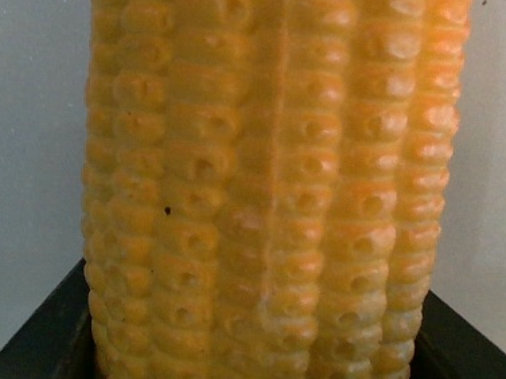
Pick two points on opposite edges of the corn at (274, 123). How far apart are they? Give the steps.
True size: about 4.4 cm
Endpoints: (88, 118), (455, 129)
Apparent size = sqrt((455 - 88)^2 + (129 - 118)^2) = 367 px
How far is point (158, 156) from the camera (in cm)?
6.2
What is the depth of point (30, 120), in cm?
11.0
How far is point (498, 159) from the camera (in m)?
0.103
